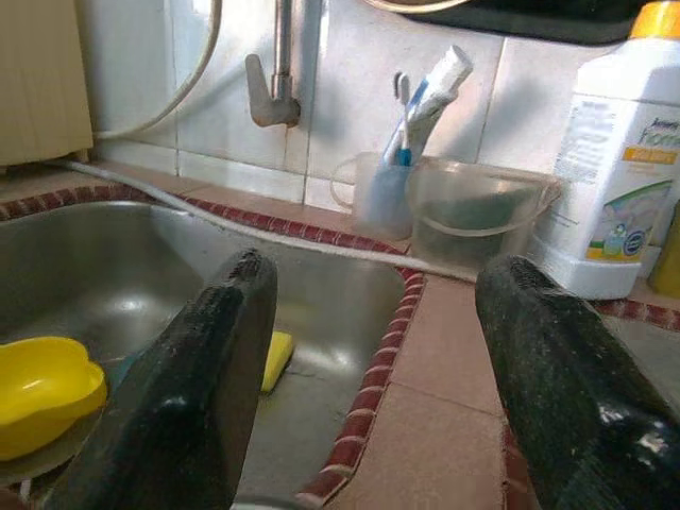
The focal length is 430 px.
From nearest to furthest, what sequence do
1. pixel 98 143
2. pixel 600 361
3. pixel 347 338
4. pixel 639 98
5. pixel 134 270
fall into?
pixel 600 361, pixel 639 98, pixel 347 338, pixel 134 270, pixel 98 143

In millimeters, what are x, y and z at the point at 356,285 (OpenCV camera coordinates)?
(17, 37, 425)

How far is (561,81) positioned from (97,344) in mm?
560

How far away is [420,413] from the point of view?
222 millimetres

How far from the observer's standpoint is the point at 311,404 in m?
0.431

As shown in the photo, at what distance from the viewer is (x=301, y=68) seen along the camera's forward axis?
479 mm

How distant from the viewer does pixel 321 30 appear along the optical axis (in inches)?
18.03

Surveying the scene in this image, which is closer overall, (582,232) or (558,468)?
(558,468)

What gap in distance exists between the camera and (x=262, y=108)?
0.433 meters

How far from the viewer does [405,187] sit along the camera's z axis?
0.415 metres

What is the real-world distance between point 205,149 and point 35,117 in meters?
0.188

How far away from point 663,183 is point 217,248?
41.9 cm

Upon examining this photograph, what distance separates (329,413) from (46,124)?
0.466 m

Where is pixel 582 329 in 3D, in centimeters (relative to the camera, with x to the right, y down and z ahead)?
(3.8, 1.3, 6.6)

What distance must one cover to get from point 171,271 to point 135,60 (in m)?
0.276

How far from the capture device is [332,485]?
0.179 metres

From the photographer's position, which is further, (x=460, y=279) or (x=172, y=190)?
(x=172, y=190)

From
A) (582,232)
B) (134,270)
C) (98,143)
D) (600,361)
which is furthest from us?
(98,143)

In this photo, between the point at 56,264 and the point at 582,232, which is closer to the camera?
the point at 582,232

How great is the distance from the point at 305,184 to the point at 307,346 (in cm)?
19.4

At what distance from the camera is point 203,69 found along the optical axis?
0.484m

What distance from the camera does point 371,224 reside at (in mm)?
442

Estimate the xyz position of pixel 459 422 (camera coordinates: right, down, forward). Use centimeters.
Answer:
(6.2, 9.0, 21.9)
